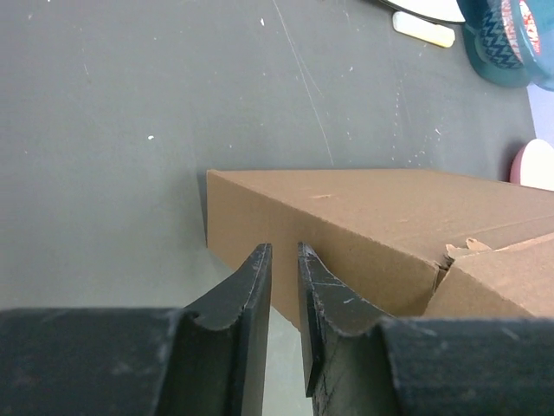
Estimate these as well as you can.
Sideways move to line up with the box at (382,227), please. A rough figure will do.

Right by 40 mm.

How far away does the box sit from the point where this was shot? A rough figure will do.

~138 mm.

